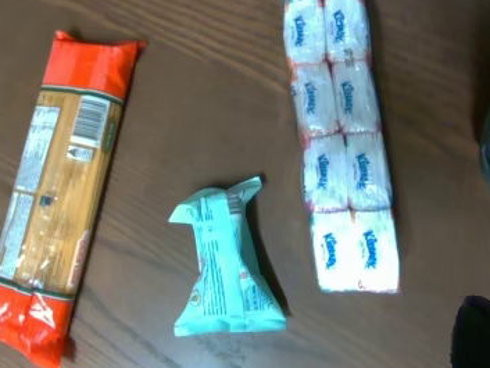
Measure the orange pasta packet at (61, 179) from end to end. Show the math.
Real size ≈ 27.7 cm
Edges: (19, 350), (96, 45)
Apparent size = sqrt((96 - 19)^2 + (350 - 45)^2) = 315 px
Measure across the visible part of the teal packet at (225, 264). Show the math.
Real size ≈ 11.0 cm
Edges: (221, 190), (230, 331)
Apparent size = sqrt((230 - 221)^2 + (331 - 190)^2) = 141 px
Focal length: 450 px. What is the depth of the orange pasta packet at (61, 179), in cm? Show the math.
Distance from the camera = focal length * real size / apparent size = 450 * 27.7 / 315 = 39.6 cm
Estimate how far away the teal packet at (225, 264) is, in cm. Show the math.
Distance from the camera = focal length * real size / apparent size = 450 * 11.0 / 141 = 35.1 cm
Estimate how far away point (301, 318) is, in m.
0.36
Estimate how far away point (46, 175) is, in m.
0.40
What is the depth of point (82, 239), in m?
0.40
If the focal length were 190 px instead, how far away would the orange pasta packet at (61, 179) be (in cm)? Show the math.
Distance from the camera = focal length * real size / apparent size = 190 * 27.7 / 315 = 16.7 cm
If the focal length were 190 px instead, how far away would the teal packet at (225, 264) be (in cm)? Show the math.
Distance from the camera = focal length * real size / apparent size = 190 * 11.0 / 141 = 14.8 cm
